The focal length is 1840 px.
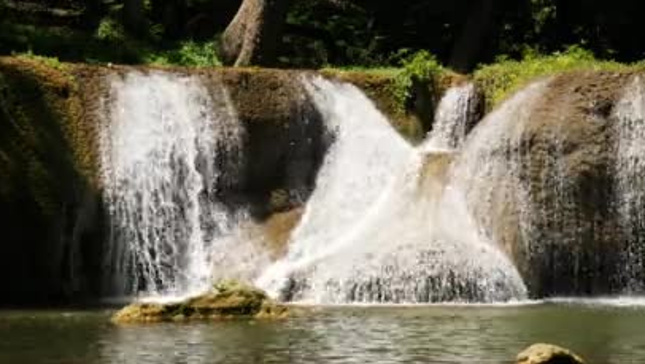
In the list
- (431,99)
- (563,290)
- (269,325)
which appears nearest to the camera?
(269,325)

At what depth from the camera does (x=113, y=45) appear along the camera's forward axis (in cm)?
3832

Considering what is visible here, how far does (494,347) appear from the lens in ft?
62.5

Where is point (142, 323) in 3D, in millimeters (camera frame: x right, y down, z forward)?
(-2234, 1752, 22813)

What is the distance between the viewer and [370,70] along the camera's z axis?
35159mm

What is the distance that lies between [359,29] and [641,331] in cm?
2269

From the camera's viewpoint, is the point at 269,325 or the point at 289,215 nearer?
the point at 269,325

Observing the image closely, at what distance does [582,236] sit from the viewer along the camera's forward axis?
29.0 meters

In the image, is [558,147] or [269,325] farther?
[558,147]

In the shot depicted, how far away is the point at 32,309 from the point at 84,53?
12.0 meters

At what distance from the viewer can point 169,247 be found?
30.4 metres

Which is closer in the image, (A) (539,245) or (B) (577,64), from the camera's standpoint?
(A) (539,245)

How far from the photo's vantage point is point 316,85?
1284 inches

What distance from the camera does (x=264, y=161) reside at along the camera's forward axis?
31754 millimetres

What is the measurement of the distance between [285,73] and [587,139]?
5.82 metres

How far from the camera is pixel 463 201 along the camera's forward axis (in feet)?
99.4

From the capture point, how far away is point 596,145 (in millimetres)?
29581

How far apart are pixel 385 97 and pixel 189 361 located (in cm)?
1628

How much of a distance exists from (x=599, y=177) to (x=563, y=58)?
5701 millimetres

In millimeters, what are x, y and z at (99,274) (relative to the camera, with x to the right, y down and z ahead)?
(-3602, 1488, 29739)

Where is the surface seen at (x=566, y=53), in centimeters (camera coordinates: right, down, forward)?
(505, -266, 3794)

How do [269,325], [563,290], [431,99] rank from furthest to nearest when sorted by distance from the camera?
1. [431,99]
2. [563,290]
3. [269,325]

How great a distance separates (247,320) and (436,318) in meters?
2.42
